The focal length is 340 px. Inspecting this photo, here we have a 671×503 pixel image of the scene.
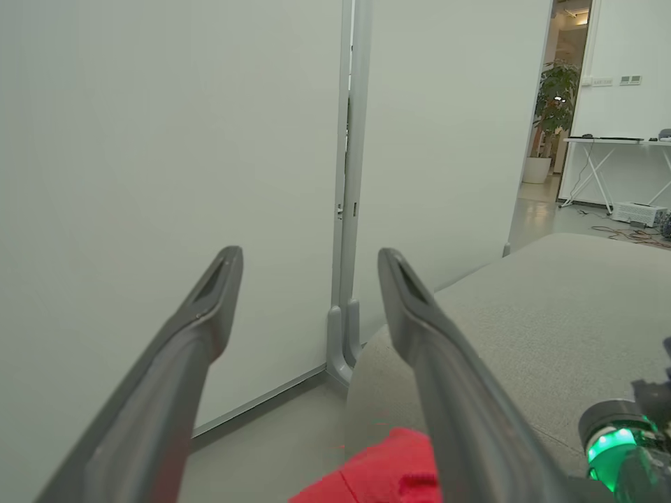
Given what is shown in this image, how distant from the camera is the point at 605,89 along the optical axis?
3338 millimetres

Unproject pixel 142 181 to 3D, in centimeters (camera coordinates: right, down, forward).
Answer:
(-28.5, -10.4, 47.4)

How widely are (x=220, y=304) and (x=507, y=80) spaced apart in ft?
4.440

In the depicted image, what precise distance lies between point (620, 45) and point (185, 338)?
4484 mm

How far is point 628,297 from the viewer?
68.7cm

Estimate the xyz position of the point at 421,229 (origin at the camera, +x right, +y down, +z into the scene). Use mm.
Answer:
(251, -66, 1037)

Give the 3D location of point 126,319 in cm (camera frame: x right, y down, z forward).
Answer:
(-33.1, 10.9, 51.2)

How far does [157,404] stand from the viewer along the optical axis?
6.0 centimetres

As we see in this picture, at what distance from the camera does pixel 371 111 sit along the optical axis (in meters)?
0.772

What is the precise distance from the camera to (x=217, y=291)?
0.085 m

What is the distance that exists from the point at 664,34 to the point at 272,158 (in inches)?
159.09

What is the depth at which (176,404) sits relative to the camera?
64 mm

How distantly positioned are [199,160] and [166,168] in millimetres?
55

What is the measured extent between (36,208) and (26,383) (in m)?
0.255

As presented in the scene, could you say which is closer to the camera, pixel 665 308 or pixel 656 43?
pixel 665 308

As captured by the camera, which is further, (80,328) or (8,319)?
(80,328)

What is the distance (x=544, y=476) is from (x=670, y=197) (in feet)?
13.898

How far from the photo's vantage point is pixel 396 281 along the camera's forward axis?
0.308 feet

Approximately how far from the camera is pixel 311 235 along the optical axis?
0.747 meters

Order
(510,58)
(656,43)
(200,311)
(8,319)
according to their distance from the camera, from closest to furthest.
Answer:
(200,311) < (8,319) < (510,58) < (656,43)

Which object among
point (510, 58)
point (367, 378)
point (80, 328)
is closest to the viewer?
point (80, 328)

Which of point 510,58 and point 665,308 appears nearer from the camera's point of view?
point 665,308

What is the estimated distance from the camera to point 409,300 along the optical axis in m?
0.088
